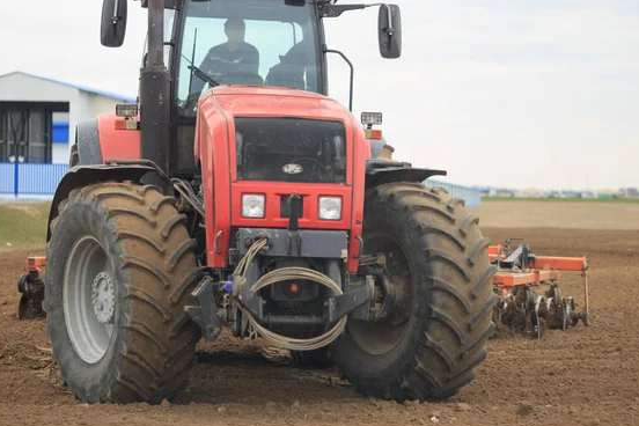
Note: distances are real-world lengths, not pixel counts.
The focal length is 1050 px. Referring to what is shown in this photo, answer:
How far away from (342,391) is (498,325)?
12.5 ft

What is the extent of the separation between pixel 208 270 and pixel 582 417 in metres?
2.79

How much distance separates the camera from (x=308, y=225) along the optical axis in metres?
7.21

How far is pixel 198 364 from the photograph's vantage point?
31.6 feet

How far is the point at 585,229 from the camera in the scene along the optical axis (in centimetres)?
3884

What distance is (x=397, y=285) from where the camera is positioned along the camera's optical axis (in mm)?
7764

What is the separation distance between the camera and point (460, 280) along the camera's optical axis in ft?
24.0

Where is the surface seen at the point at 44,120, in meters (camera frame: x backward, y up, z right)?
(-42.59, 3.74, -11.16)

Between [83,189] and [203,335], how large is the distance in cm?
155

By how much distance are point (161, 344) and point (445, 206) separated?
7.41ft

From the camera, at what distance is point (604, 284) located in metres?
17.8

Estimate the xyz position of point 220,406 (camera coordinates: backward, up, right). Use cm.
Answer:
(-735, -136, -69)

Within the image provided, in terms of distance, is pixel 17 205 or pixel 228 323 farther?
pixel 17 205

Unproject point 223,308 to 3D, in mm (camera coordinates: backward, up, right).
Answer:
(-7156, -651, -651)

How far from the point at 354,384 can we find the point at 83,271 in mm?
2284

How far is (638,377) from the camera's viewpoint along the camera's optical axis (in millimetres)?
8908

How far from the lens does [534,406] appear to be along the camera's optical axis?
24.9 ft

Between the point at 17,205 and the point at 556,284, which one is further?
the point at 17,205

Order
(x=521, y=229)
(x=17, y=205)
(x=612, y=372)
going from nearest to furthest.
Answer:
(x=612, y=372) → (x=17, y=205) → (x=521, y=229)

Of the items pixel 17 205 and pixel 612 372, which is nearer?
pixel 612 372

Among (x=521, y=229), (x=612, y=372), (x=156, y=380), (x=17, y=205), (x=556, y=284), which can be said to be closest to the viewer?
(x=156, y=380)

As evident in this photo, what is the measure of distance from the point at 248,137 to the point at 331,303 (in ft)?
4.24

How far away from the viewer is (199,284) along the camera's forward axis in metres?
7.13
